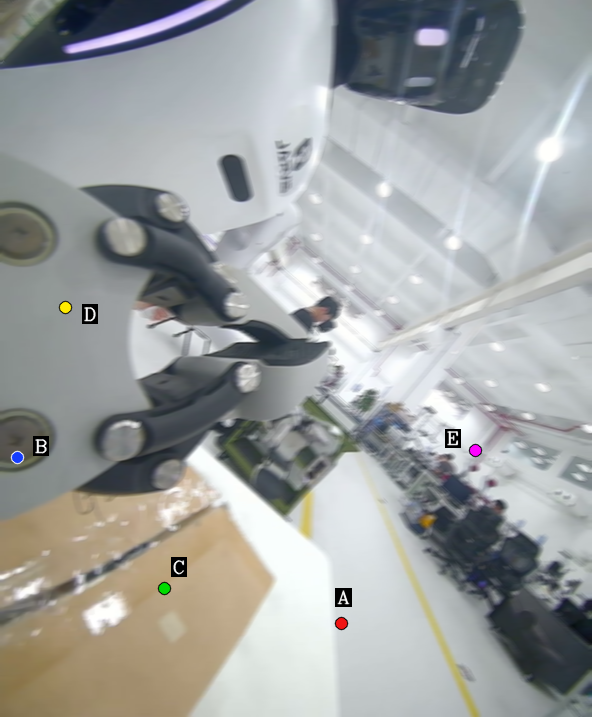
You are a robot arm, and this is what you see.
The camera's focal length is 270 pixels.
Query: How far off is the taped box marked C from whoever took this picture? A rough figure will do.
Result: 22cm
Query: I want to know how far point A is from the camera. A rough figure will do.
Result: 133cm
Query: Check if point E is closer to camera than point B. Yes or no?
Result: no
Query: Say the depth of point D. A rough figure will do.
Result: 5cm
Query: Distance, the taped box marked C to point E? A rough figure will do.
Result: 731cm
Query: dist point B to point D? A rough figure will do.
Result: 3cm
